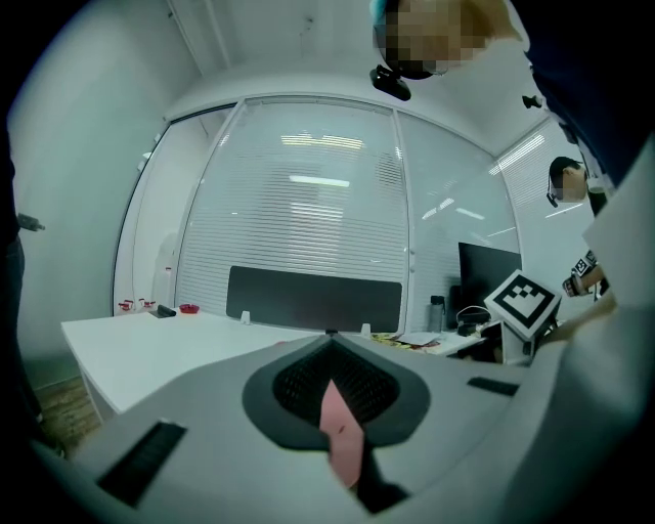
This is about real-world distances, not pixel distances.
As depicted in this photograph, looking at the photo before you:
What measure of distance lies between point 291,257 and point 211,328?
1.481ft

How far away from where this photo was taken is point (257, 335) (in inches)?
20.39

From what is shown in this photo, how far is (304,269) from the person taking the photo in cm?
70.7

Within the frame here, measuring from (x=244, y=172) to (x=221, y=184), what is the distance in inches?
6.00

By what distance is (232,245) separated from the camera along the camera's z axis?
0.698 m

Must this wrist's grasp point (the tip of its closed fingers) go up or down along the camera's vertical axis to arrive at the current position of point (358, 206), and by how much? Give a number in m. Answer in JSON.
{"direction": "up", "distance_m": 0.345}

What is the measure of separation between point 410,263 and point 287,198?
0.727 metres

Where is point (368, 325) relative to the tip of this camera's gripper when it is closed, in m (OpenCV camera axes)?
(0.167, 0.236, 0.541)

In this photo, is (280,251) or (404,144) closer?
(280,251)

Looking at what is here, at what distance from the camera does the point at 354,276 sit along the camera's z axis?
71.9 centimetres

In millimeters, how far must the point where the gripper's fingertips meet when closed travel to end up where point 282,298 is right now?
589

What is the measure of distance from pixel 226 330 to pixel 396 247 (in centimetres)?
85.3

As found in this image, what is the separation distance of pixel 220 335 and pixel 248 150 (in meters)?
1.034

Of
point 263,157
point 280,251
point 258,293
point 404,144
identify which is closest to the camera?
point 258,293

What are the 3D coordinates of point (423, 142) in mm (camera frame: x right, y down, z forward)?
(721, -921, 907)

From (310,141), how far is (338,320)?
1047 millimetres

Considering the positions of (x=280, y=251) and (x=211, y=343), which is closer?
(x=211, y=343)

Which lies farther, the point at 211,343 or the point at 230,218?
the point at 230,218

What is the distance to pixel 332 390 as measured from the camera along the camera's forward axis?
0.273 m

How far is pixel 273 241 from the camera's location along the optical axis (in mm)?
717

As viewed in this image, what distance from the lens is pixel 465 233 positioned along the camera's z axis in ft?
2.664

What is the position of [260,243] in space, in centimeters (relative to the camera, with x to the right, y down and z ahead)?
(-33.8, -9.1, 71.1)

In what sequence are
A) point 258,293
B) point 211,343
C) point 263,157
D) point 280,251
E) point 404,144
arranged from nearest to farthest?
1. point 211,343
2. point 258,293
3. point 280,251
4. point 263,157
5. point 404,144

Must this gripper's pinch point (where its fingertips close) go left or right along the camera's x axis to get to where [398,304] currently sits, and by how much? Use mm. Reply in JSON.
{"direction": "right", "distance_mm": 316}

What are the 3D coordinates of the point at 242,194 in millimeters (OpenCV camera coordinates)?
(-482, -367, 742)

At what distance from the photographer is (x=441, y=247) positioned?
2.560 feet

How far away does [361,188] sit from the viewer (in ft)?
2.607
